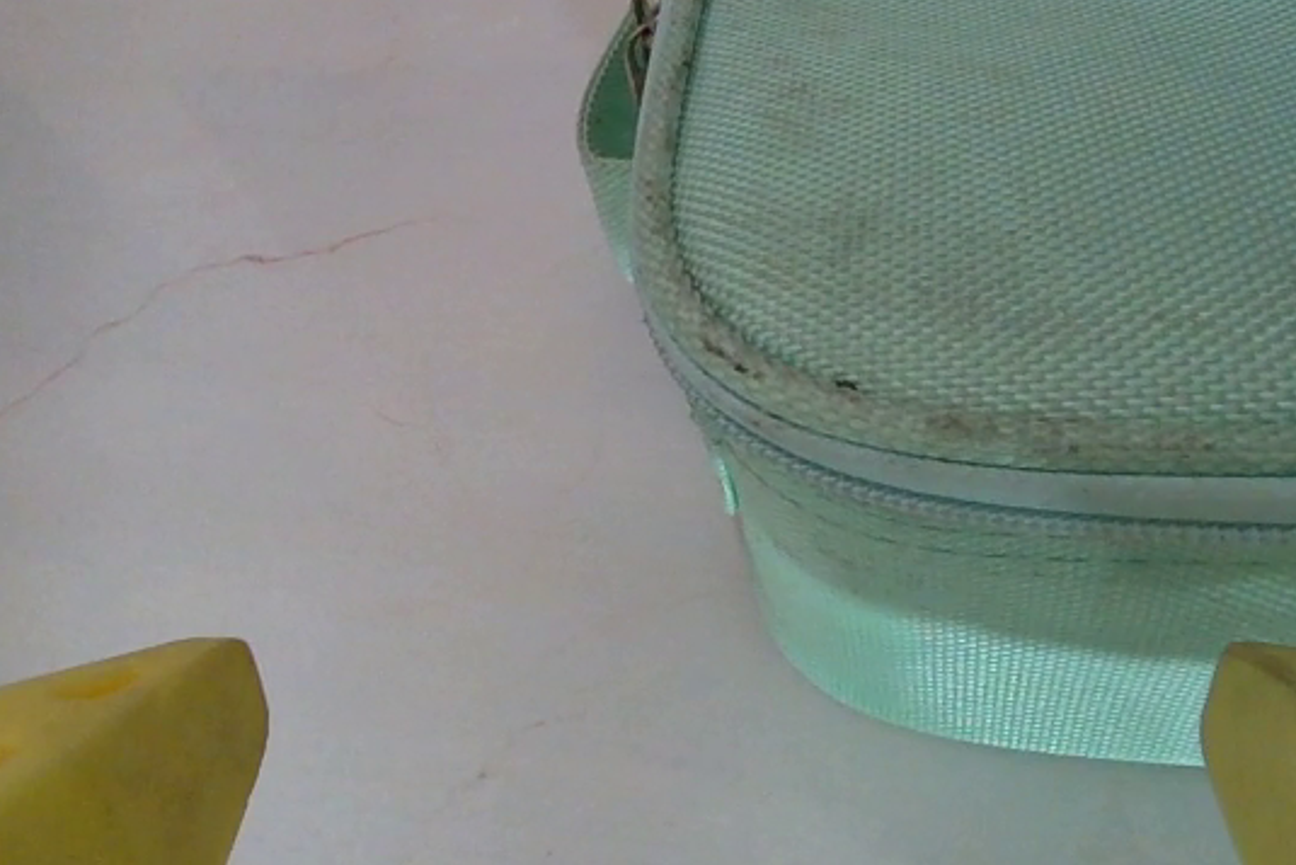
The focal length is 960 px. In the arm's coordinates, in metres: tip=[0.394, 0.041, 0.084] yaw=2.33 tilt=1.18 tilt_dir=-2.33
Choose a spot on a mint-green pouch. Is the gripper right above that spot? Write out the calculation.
Mint-green pouch: pixel (1088, 134)
Where the gripper would land: (793, 862)
Gap right in the image: about 0.045 m
Gap up in the image: about 0.056 m
Image right, in the arm's axes = (cos(yaw), sin(yaw)) = (cos(2.33), sin(2.33)) = (-0.688, 0.725)
Image up, in the arm's axes = (-sin(yaw), cos(yaw)) = (-0.725, -0.688)
Move = gap right * image right + gap up * image up = 0.045 * (-0.688, 0.725) + 0.056 * (-0.725, -0.688) = (-0.072, -0.006) m
Goal = tip + move = (0.394, 0.041) + (-0.072, -0.006) = (0.322, 0.035) m
Distance to move = sqrt((-0.072)^2 + (-0.006)^2) = 0.072 m
Lined up (within 0.02 m)? 0.072 >= 0.02, so no
